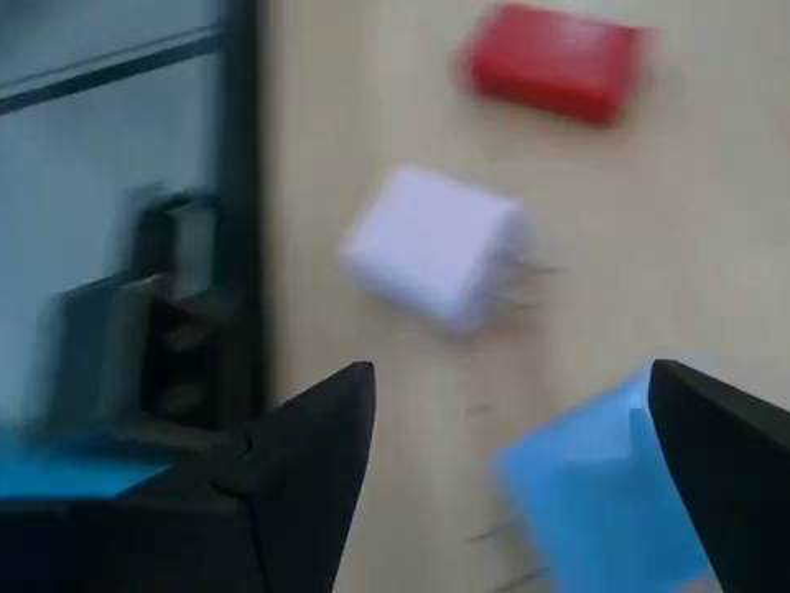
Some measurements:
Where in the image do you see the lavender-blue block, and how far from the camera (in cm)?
(604, 485), 12 centimeters
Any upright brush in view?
Nope
